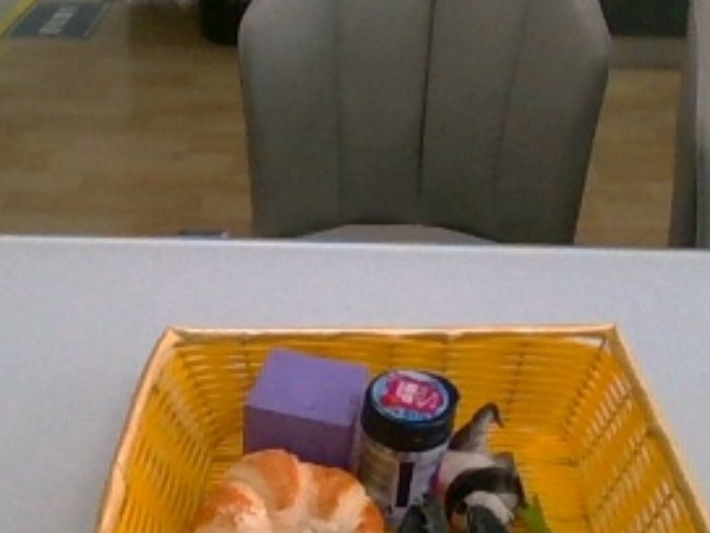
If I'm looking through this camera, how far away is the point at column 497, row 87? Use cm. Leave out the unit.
116.3
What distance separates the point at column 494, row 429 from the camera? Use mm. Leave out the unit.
627
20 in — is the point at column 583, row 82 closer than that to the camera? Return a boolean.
False
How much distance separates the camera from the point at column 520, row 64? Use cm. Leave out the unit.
113.6
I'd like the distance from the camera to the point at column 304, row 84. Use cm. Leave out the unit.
118.3
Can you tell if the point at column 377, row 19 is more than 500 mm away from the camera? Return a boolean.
True
